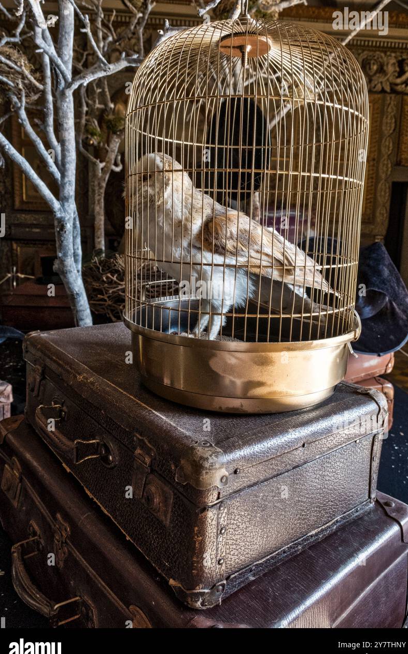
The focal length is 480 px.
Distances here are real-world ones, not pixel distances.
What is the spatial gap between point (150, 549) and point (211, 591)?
0.54ft

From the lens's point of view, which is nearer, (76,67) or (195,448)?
(195,448)

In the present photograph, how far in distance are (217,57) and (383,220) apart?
16.3ft

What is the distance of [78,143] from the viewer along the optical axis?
4.63 meters

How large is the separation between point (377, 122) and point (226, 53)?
15.9ft

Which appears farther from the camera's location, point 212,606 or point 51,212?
point 51,212

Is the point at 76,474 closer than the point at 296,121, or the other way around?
the point at 76,474

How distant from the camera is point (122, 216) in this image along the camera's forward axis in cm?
493

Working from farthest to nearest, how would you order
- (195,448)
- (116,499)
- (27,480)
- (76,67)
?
(76,67) → (27,480) → (116,499) → (195,448)

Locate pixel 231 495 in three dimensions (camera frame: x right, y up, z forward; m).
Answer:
(0.05, -0.33, 0.95)

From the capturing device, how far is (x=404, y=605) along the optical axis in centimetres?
127

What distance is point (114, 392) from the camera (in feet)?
3.85

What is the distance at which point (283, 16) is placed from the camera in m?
4.96

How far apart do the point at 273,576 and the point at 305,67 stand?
1.16 metres

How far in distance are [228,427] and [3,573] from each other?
0.94 meters

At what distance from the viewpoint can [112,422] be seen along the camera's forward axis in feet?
3.71

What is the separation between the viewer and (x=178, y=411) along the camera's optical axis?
1.10 metres

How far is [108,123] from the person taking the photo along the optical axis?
3.43 meters

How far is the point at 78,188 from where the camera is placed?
16.8 ft

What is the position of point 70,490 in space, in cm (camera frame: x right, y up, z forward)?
(-36, -44, 129)

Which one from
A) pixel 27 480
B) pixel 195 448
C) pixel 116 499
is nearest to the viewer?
pixel 195 448

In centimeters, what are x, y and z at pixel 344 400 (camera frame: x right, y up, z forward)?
(36, -19, 121)

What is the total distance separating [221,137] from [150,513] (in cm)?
152
